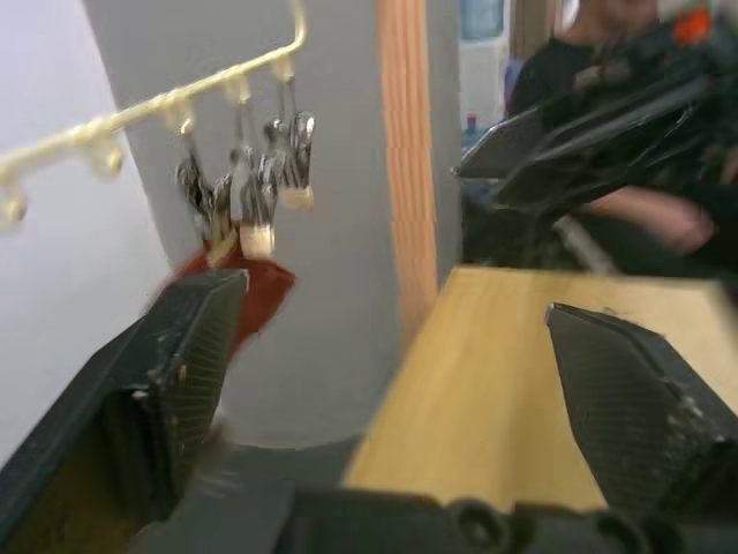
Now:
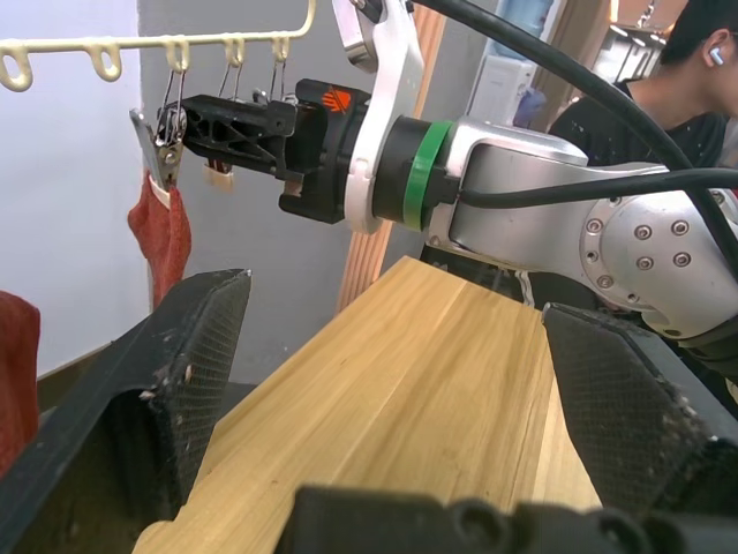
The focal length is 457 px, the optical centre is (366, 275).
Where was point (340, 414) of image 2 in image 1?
[454, 470]
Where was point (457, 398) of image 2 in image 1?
hidden
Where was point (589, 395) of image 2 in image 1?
on the gripper
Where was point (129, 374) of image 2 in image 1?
on the gripper
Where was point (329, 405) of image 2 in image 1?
[437, 463]
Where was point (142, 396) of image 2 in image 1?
on the gripper
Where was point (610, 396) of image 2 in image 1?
on the gripper
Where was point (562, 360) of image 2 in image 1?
on the gripper
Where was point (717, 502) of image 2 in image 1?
on the gripper
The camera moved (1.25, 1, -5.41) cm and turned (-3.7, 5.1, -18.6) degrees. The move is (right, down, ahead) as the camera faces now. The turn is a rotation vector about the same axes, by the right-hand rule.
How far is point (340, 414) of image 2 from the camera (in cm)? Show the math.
Match in image 1: (454, 470)
Lens distortion: small
With the camera's turn undone = (454, 470) rotated by (3.7, -5.1, 18.6) degrees = (352, 446)
Parallax in y = 446 - 414 = 32 px
Pixels from centre = 446 - 275 = 171 px
Depth = (focal length * move down - pixels from centre * move ahead) / parallax = (457 * 1 - 171 * (-5.41)) / 32 = (457 - (-925.11)) / 32 = 1382.11 / 32 = 43.2 cm
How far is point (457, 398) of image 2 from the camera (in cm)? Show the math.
Match in image 1: hidden, so can't triangulate
Depth ≈ 46.7 cm
